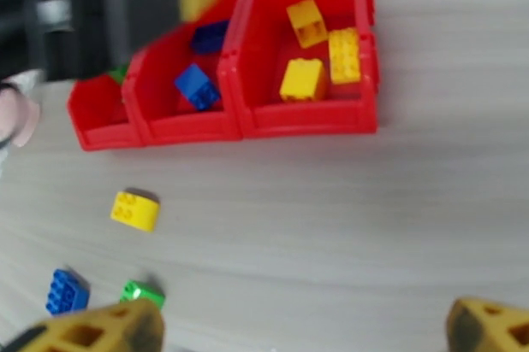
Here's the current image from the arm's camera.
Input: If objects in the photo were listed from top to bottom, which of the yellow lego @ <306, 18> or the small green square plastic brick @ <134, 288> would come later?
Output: the small green square plastic brick
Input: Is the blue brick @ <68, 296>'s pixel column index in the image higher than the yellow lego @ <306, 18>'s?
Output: no
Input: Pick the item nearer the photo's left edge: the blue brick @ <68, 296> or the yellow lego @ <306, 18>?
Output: the blue brick
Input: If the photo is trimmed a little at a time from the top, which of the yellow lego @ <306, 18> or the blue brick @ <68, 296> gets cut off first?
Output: the yellow lego
